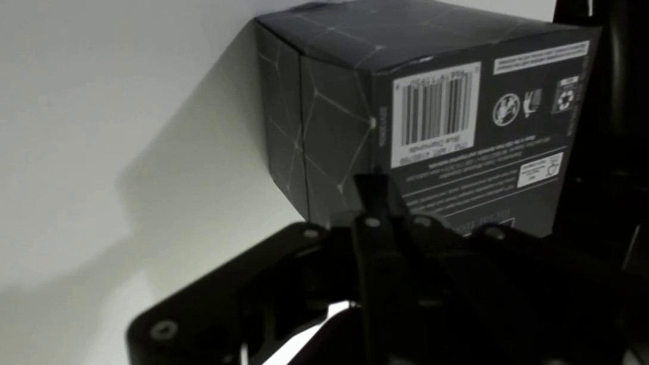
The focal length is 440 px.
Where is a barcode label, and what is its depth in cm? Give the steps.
Location: (435, 95)
Edge pixels: (435, 156), (436, 70)
Span in the image = √((436 - 435)² + (156 - 70)²) = 86 px
Real span ≈ 3.5 cm
Depth = focal length · real span / span in the image = 440 · 3.5 / 86 = 17.9 cm
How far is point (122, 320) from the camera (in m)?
0.30
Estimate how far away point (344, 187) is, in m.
0.19
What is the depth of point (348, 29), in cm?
20.9
